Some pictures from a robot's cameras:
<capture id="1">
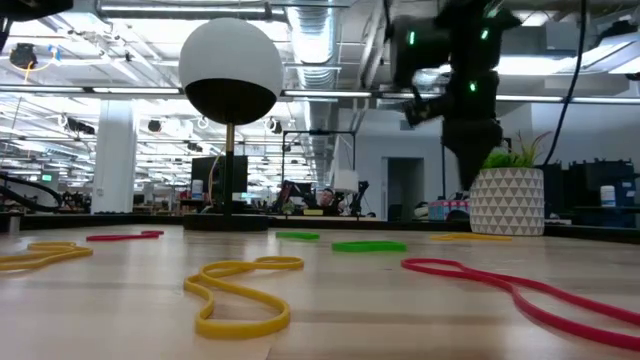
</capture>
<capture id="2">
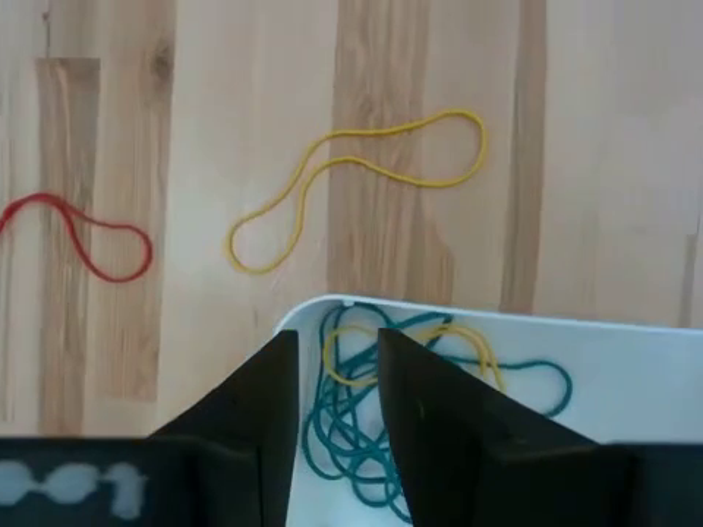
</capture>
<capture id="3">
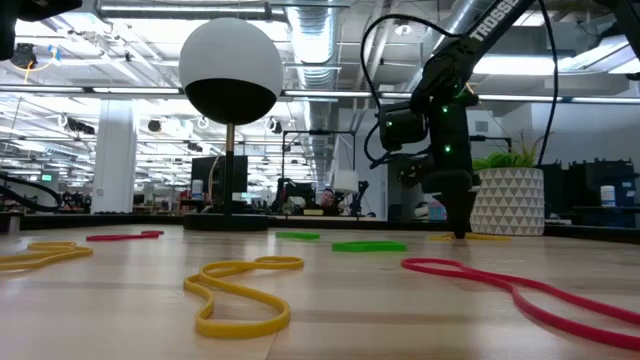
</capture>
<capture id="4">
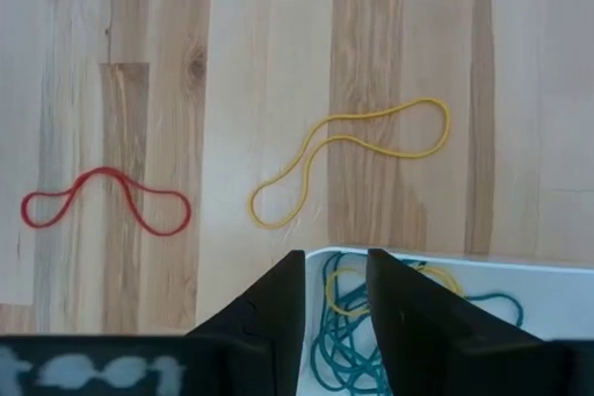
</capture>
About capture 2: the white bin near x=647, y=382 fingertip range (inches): 7.9
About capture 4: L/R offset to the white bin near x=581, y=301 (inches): right 6.2
